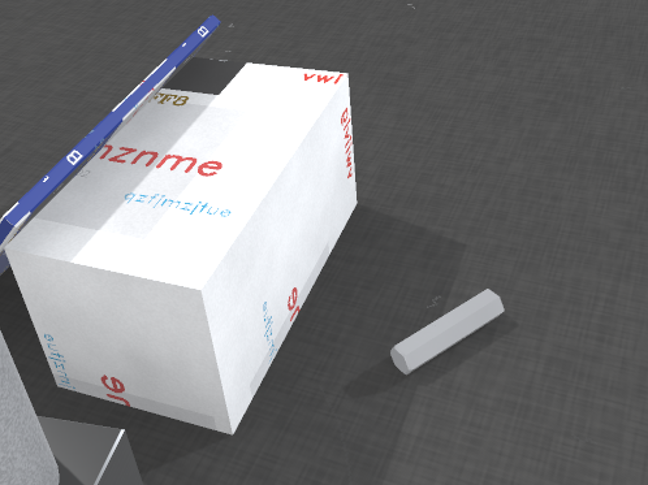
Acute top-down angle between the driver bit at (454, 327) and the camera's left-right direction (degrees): 36 deg
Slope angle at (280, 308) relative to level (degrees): 90 deg
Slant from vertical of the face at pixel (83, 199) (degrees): 90 deg
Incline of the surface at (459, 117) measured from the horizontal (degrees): 0 deg
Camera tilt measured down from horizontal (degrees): 40 deg
